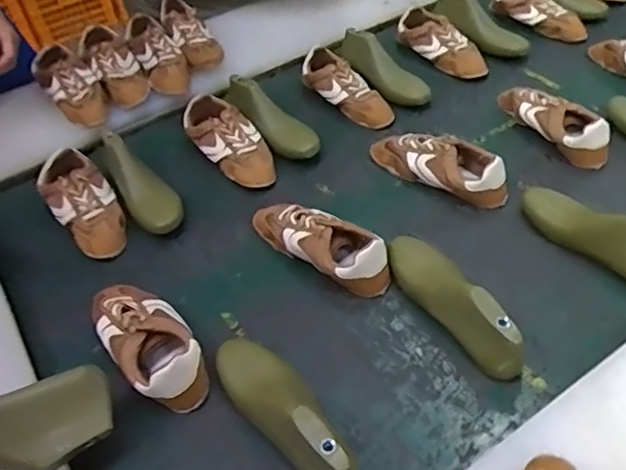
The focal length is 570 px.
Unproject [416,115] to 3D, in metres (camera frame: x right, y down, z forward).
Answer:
(0.204, -0.234, 1.122)

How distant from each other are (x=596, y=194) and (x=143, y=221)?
0.724 meters

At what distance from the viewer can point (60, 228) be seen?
922 mm

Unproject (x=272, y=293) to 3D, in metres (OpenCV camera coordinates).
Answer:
(-0.059, 0.084, 0.828)

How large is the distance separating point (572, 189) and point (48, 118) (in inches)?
35.44

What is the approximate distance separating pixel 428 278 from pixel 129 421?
16.63 inches

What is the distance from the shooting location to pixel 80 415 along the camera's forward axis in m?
0.631

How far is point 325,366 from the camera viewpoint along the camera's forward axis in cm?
74.7

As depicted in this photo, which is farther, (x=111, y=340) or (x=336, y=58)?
(x=336, y=58)

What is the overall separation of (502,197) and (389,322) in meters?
0.295

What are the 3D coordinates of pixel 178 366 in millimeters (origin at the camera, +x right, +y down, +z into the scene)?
(-160, 156, 680)

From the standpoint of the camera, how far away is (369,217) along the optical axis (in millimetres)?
955

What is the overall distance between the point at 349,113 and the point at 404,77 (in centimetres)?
14.4

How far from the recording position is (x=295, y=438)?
0.630m

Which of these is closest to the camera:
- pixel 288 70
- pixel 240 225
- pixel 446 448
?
pixel 446 448

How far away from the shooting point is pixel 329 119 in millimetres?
1119

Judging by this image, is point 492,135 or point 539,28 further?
point 539,28

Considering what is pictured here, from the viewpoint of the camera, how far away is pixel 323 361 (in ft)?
2.465

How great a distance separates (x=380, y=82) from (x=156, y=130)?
1.455ft

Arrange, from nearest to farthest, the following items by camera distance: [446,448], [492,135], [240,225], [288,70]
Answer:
1. [446,448]
2. [240,225]
3. [492,135]
4. [288,70]

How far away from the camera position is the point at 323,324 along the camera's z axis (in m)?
0.789

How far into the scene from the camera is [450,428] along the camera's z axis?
0.682 meters
